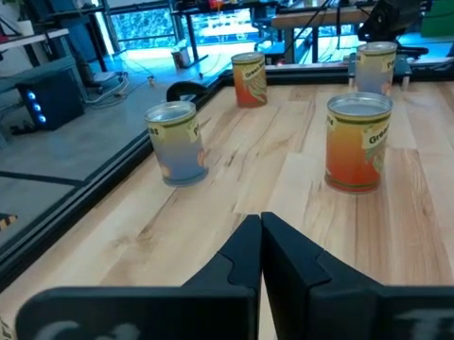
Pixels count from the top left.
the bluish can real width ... 6.3 cm.
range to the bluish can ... 38.7 cm.
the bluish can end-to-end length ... 11.3 cm.
